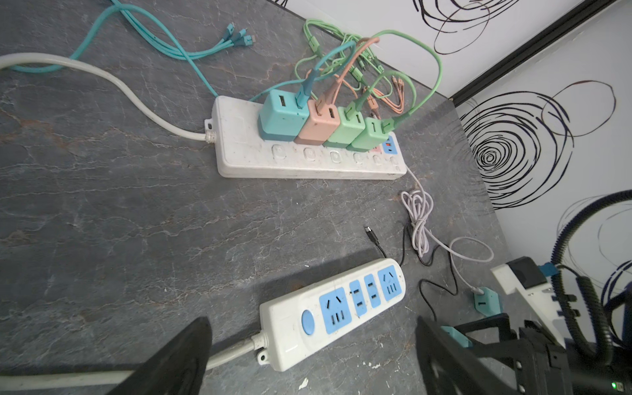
- Okay so which is closer to the fingers, the small power strip near (306, 318) or the teal plug near (281, 117)? Use a full sentence.
- The hand is nearer to either the small power strip near (306, 318) or the teal plug near (281, 117), and that one is the small power strip.
